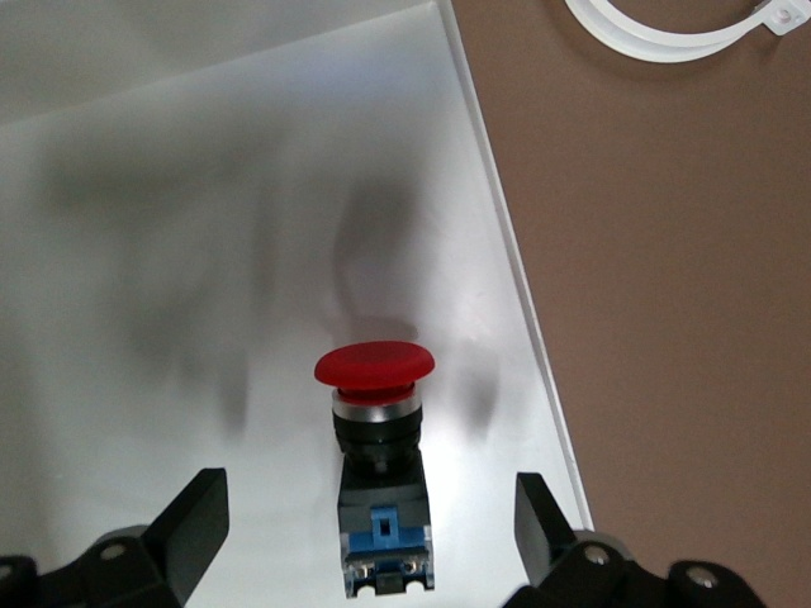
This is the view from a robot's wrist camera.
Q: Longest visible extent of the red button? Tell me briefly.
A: Roughly 3.7 cm.
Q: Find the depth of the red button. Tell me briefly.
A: Maybe 15.1 cm.
